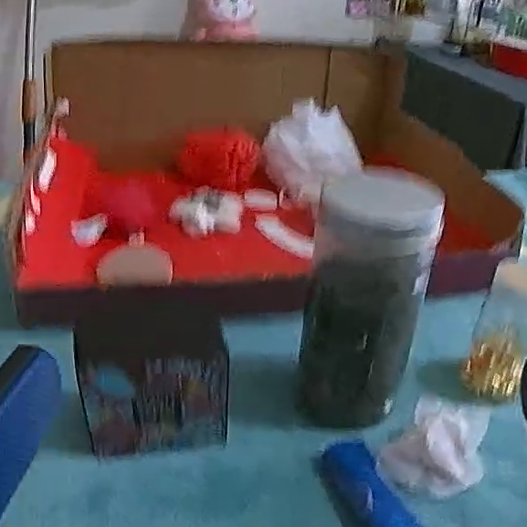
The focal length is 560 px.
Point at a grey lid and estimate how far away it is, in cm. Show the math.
Position in the image: (381, 201)
Edges: (323, 189), (443, 210)
Span in pixels = sqrt((443 - 323)^2 + (210 - 189)^2) = 122 px
Physical span ≈ 5.5 cm
Depth = focal length * physical span / span in pixels = 560 * 5.5 / 122 = 25.2 cm
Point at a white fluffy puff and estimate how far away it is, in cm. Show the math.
Position in the image: (311, 145)
Edges: (274, 183), (343, 121)
Span in pixels = sqrt((343 - 274)^2 + (183 - 121)^2) = 93 px
Physical span ≈ 9.3 cm
Depth = focal length * physical span / span in pixels = 560 * 9.3 / 93 = 56.0 cm
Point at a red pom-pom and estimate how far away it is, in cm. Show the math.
Position in the image: (220, 156)
Edges: (178, 154), (260, 163)
Span in pixels = sqrt((260 - 178)^2 + (163 - 154)^2) = 82 px
Physical span ≈ 8.2 cm
Depth = focal length * physical span / span in pixels = 560 * 8.2 / 82 = 56.0 cm
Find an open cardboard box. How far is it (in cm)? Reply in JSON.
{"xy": [197, 68], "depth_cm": 54.4}
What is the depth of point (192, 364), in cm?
23.4
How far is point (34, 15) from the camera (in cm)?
119.5
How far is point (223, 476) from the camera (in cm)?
24.3
